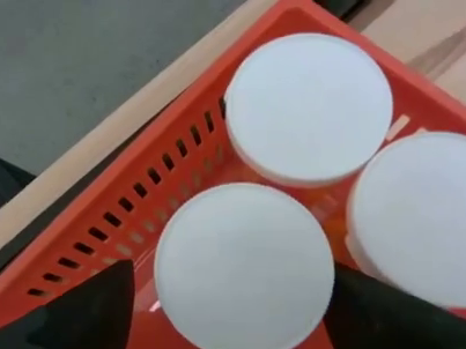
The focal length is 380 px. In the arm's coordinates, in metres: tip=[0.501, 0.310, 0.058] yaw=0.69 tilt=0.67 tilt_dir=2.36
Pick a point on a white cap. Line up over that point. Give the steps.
White cap: pixel (244, 264)
Spot straight below the gripper: (229, 276)
Gap right in the picture ~ 0.003 m
Gap up in the picture ~ 0.001 m
Picture right, in the arm's axes = (cos(yaw), sin(yaw)) = (cos(0.69), sin(0.69)) = (0.771, 0.637)
Picture up, in the arm's axes = (-sin(yaw), cos(yaw)) = (-0.637, 0.771)
Move = gap right * picture right + gap up * picture up = 0.003 * (0.771, 0.637) + 0.001 * (-0.637, 0.771) = (0.002, 0.003) m
New position = tip + move = (0.501, 0.310) + (0.002, 0.003) = (0.503, 0.313) m
Length of the move = sqrt(0.002**2 + 0.003**2) = 0.004 m
Lined up before moving (within 0.02 m)? 0.004 < 0.02, so yes
